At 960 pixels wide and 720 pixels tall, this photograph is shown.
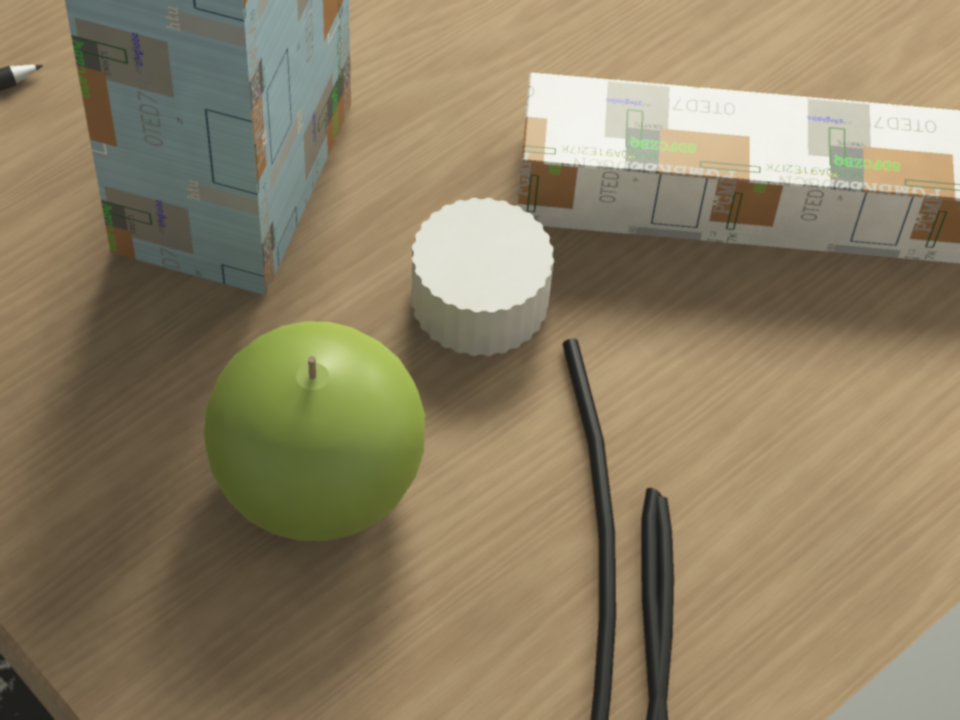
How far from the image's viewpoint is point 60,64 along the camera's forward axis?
0.834 m

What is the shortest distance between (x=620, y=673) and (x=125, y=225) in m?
0.245

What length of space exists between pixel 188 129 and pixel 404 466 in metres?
0.137

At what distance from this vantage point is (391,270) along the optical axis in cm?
78.4

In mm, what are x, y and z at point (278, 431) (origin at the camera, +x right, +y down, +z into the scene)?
(-65, 23, 669)

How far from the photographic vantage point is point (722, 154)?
2.531 ft

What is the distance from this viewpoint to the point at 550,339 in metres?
0.770

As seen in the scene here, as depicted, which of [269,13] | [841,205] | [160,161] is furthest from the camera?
[841,205]

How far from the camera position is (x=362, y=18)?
2.801ft

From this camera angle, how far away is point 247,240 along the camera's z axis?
0.749 m

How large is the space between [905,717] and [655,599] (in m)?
0.318

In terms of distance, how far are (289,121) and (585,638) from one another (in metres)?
0.210

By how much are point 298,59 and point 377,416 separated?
0.451ft

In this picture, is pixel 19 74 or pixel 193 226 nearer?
pixel 193 226

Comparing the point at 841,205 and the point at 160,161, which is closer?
the point at 160,161

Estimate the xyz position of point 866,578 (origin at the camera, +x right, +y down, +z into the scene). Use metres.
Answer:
(0.134, 0.076, 0.721)

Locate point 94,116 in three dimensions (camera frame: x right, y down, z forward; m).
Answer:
(-0.133, -0.084, 0.715)

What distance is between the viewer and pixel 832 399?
0.761 meters

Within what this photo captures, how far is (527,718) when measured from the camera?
68.7 cm

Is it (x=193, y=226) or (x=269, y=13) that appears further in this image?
(x=193, y=226)

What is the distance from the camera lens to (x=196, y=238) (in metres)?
0.758

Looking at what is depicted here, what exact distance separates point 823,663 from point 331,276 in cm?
23.2

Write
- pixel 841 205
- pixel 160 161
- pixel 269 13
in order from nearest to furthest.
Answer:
pixel 269 13 < pixel 160 161 < pixel 841 205
